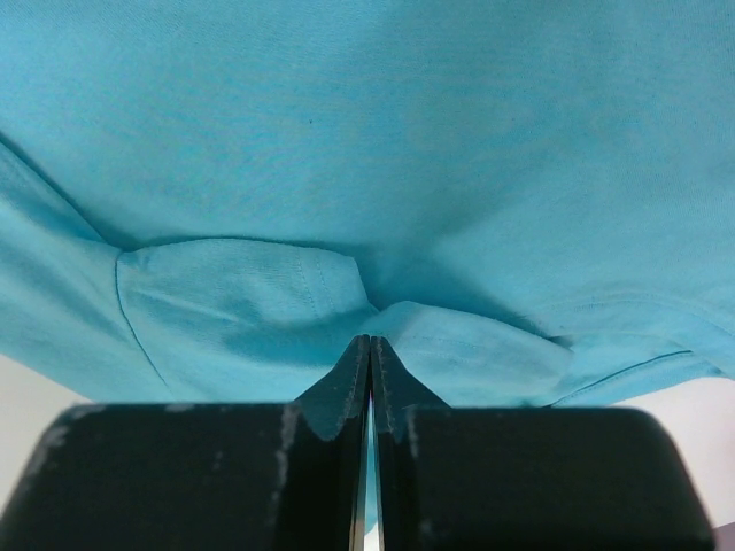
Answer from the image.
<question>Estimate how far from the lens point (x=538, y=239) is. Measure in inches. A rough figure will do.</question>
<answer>6in.</answer>
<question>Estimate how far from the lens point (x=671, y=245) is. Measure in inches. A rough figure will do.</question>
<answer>7in.</answer>
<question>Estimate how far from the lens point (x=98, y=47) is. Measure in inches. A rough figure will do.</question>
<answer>5in.</answer>
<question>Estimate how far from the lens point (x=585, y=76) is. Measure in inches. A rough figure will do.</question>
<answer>5in.</answer>
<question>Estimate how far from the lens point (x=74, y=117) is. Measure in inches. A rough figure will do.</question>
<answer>5in.</answer>
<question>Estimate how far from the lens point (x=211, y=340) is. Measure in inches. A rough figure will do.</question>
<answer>7in.</answer>
